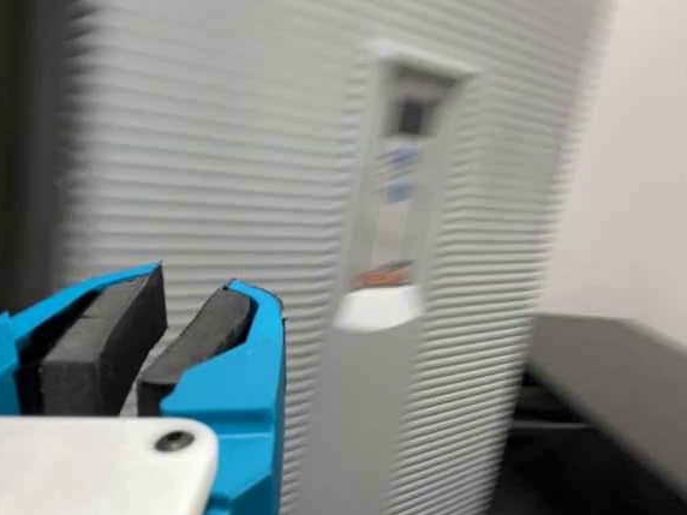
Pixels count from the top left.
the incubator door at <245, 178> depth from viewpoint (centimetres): 24.9
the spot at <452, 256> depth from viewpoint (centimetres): 33.2
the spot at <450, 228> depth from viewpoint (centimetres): 32.5
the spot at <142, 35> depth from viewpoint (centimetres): 21.3
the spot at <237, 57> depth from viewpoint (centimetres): 23.2
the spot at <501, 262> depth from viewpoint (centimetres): 35.7
